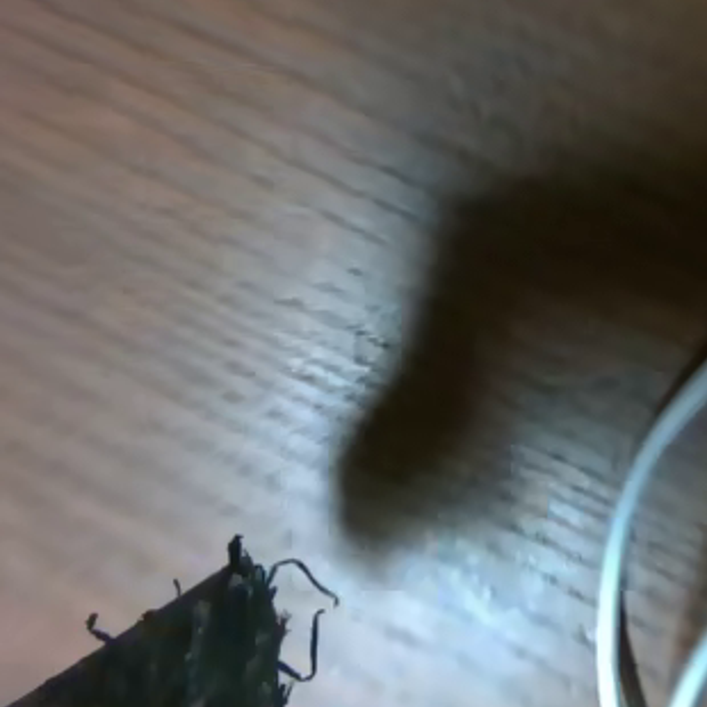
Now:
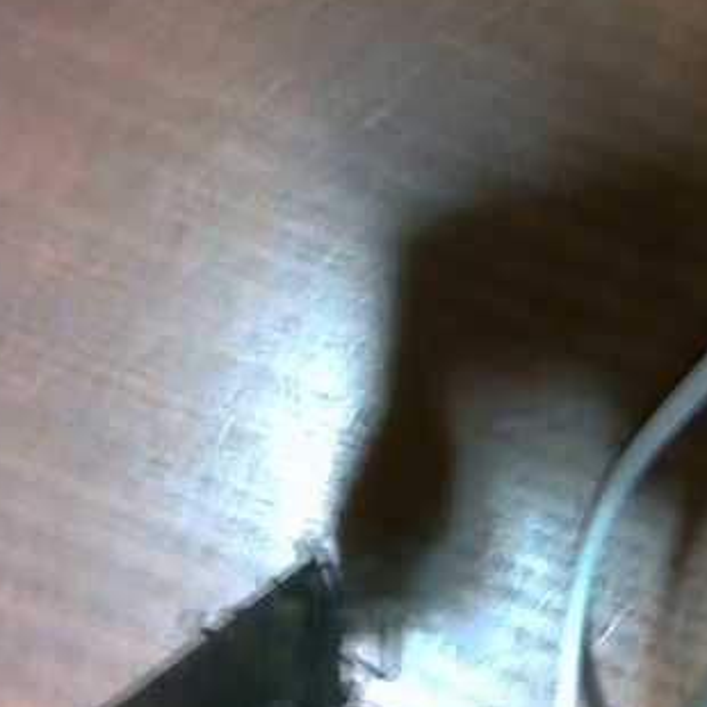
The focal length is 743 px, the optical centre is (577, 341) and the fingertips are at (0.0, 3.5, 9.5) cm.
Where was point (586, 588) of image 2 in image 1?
[617, 541]
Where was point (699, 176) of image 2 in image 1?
out of view
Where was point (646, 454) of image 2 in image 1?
[681, 418]
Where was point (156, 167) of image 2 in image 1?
[250, 124]
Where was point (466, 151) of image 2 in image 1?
[531, 122]
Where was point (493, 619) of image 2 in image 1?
[526, 564]
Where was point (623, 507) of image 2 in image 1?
[657, 467]
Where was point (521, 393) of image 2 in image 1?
[567, 350]
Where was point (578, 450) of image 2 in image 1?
[617, 408]
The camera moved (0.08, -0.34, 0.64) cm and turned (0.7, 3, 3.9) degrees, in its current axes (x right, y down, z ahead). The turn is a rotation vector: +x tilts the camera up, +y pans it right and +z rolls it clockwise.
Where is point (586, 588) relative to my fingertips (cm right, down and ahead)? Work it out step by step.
In image 1: (617, 541)
Lens distortion: small
Without the rotation = (617, 541) rotated by (-0.7, -3, -3.9) degrees = (592, 548)
Shift in y = 548 − 588 = -40 px
Pixels from centre = 548 − 341 = 207 px
Depth = (focal length × move down − pixels from centre × move ahead) / shift = (743 × (-0.34) − 207 × 0.64) / (-40) = (-252.62 − 132.48) / (-40) = -385.1 / (-40) = 9.6 cm
Right of the camera = (x − centre x) × depth / focal length = (586 − 577) × 9.6 / 743 = 0.1 cm
Down from the camera = (y − centre y) × depth / focal length = (588 − 341) × 9.6 / 743 = 3.2 cm
Offset = (right, down, depth) − fingertips = (0.1, 3.2, 9.6) − (0.0, 3.5, 9.5) = (0.1, -0.3, 0.1) cm
Is that point where the fingertips would close? yes
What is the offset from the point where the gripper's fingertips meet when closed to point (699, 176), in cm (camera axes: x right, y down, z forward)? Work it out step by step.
In image 1: out of view, so can't triangulate
Depth ≈ 8.3 cm
Right of the camera = (x − centre x) × depth / focal length = (699 − 577) × 8.3 / 743 = 1.4 cm
Down from the camera = (y − centre y) × depth / focal length = (176 − 341) × 8.3 / 743 = -1.8 cm
Offset = (right, down, depth) − fingertips = (1.4, -1.8, 8.3) − (0.0, 3.5, 9.5) = (1.4, -5.3, -1.2) cm
Is that point where the fingertips would close? no
